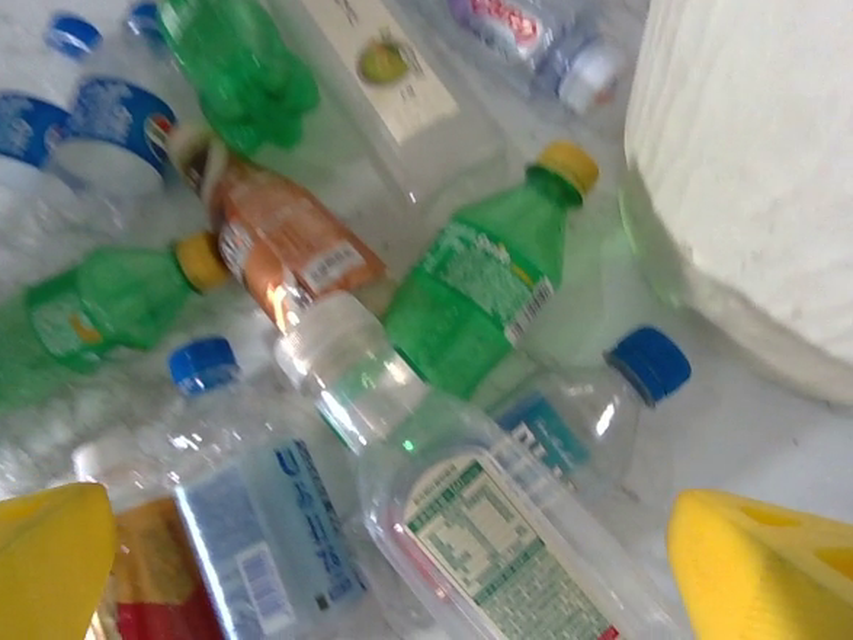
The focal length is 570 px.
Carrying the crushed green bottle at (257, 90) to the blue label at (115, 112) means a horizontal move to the left in the frame.
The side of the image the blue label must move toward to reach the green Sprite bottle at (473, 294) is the right.
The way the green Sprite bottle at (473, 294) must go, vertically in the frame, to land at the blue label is up.
